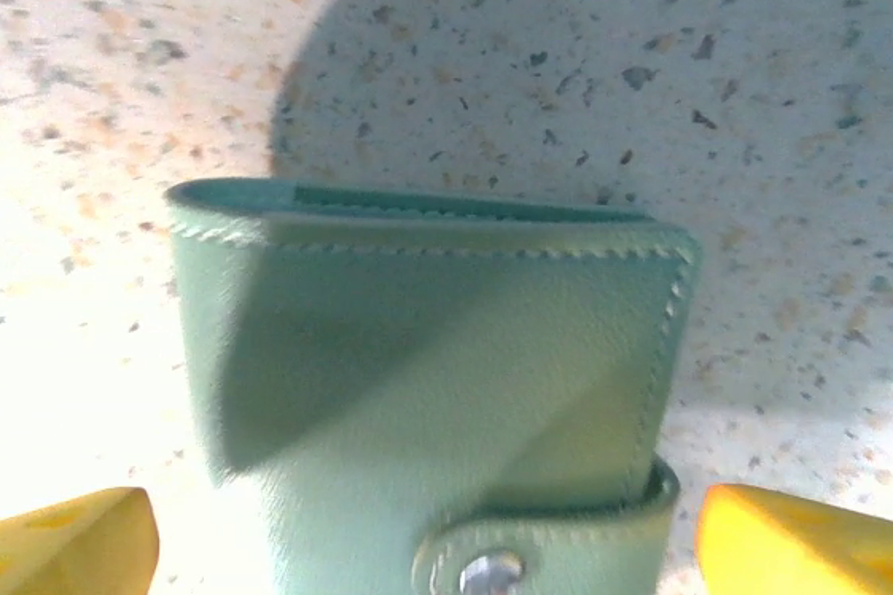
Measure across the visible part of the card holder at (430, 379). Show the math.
Actual span ≈ 6.9 cm
Edge pixels: (194, 420), (661, 420)
Span in the image = 661 - 194 = 467 px
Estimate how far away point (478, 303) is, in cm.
8.1
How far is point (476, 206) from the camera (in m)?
0.09
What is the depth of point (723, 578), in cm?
8.6
